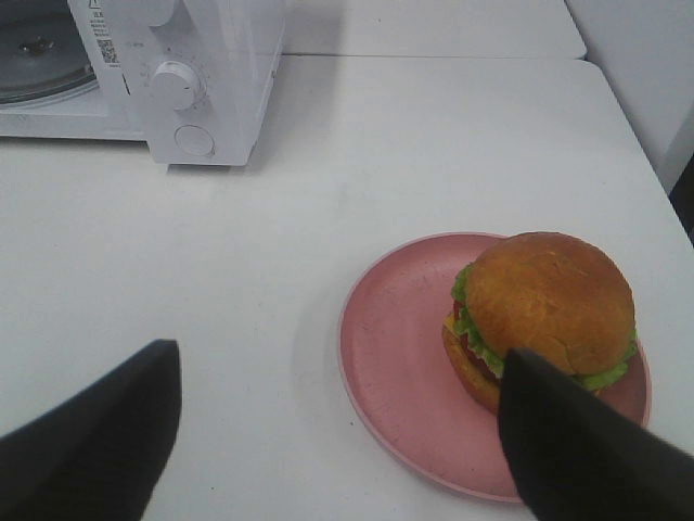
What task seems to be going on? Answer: The gripper seems to be about to pick up the burger or its plate, or to have just put it down.
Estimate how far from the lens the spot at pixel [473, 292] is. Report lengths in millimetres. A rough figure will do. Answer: about 319 mm
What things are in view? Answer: Burger, pink plate, white appliance with knobs, white surface, dark gripper fingers
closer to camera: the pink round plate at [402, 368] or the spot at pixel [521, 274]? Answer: the spot at pixel [521, 274]
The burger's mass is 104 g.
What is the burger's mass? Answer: 104 g
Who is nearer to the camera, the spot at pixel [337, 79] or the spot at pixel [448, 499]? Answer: the spot at pixel [448, 499]
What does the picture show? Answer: A robot gripper's dark fingers reach over a white surface with a burger on a pink plate, near a white microwave-like appliance with knobs.
